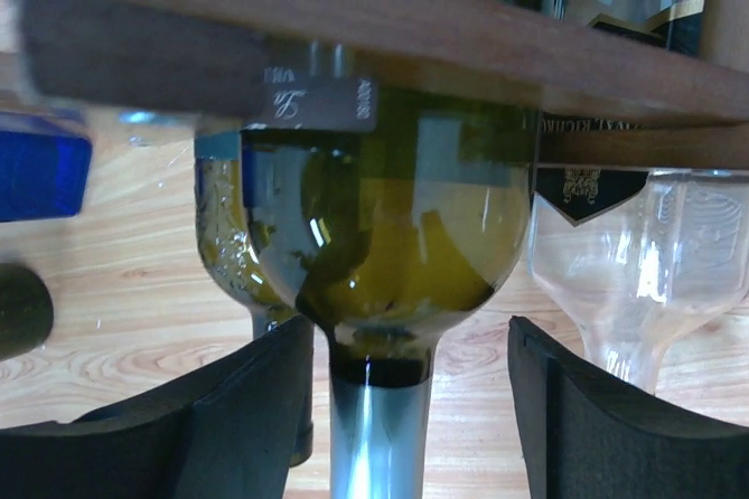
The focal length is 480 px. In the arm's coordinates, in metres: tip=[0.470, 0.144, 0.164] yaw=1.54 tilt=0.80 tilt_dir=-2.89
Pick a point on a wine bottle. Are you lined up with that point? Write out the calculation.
Wine bottle: pixel (5, 302)
Spot straight below the gripper: (408, 329)
Gap right in the picture ≈ -0.339 m
Gap up in the picture ≈ -0.027 m, ignoring height (the point only appears above the landing spot because of the viewpoint)
Picture right, in the arm's axes = (cos(yaw), sin(yaw)) = (cos(1.54), sin(1.54)) = (0.031, 1.000)
Picture up, in the arm's axes = (-sin(yaw), cos(yaw)) = (-1.000, 0.031)
Move = gap right * picture right + gap up * picture up = -0.339 * (0.031, 1.000) + (-0.027) * (-1.000, 0.031) = (0.016, -0.340) m
New position = tip + move = (0.470, 0.144) + (0.016, -0.340) = (0.486, -0.196) m
Length of the move = sqrt(0.016^2 + (-0.340)^2) = 0.340 m
Lined up (within 0.02 m)? 0.340 >= 0.02, so no
